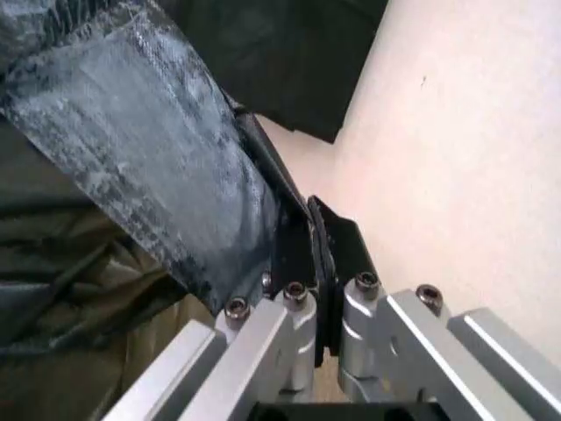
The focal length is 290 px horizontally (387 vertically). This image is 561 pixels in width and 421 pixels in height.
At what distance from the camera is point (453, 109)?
1.051 feet

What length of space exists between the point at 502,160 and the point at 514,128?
32mm

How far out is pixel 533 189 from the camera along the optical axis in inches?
12.64

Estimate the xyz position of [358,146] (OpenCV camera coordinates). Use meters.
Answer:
(0.115, -0.070, 0.401)

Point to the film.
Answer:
[166,175]

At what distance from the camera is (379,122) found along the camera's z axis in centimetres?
36.9

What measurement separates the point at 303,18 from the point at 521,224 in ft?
1.067

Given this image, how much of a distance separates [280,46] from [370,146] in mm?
162

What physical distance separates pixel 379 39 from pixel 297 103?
11.0 cm

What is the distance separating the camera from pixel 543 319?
39.3 cm

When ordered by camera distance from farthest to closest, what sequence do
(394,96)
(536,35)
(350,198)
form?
(350,198) → (394,96) → (536,35)

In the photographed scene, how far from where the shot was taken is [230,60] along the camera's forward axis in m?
0.323

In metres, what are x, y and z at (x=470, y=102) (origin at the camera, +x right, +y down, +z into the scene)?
(0.214, -0.091, 0.309)

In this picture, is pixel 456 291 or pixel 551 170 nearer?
pixel 551 170

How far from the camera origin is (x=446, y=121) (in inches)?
12.99

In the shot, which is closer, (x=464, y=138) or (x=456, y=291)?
(x=464, y=138)

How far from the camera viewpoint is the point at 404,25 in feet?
0.999

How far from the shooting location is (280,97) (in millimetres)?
362
